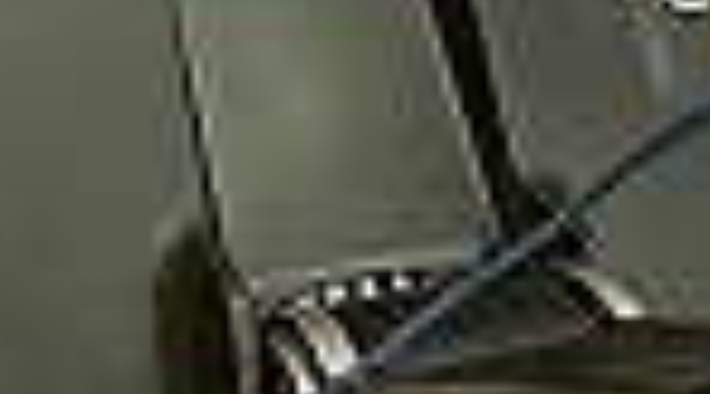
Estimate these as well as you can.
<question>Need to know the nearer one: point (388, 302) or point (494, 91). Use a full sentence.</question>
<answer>The nearer to the camera, of point (388, 302) and point (494, 91), is point (388, 302).</answer>
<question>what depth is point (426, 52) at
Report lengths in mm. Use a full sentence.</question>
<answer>As far as I can tell, point (426, 52) is 555 mm from the camera.</answer>
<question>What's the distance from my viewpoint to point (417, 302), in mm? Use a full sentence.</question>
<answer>The depth at point (417, 302) is 389 mm.</answer>
